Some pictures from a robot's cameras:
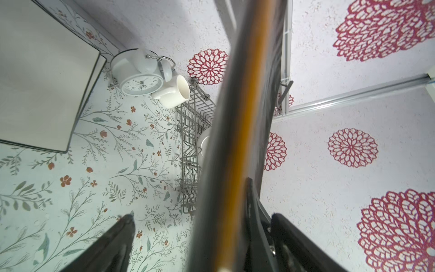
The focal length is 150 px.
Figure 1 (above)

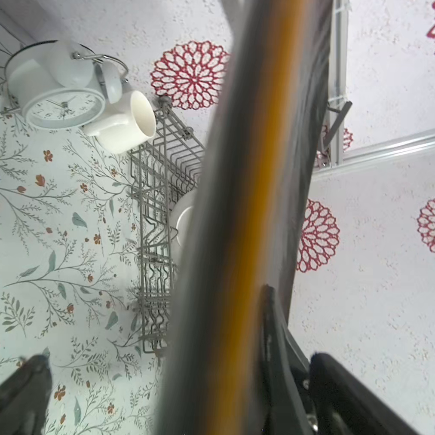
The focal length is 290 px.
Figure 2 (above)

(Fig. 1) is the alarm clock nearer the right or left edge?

Left.

